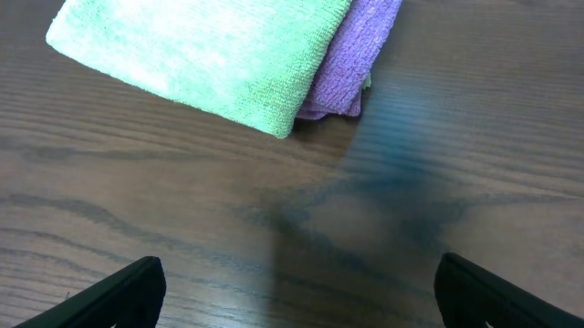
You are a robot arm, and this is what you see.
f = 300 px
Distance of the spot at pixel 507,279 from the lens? around 0.18 meters
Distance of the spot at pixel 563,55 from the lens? around 0.24 meters
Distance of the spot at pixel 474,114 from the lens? around 0.22 meters
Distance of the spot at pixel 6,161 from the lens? around 0.24 meters
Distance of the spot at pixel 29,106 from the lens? around 0.26 meters
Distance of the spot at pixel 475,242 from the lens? around 0.19 meters
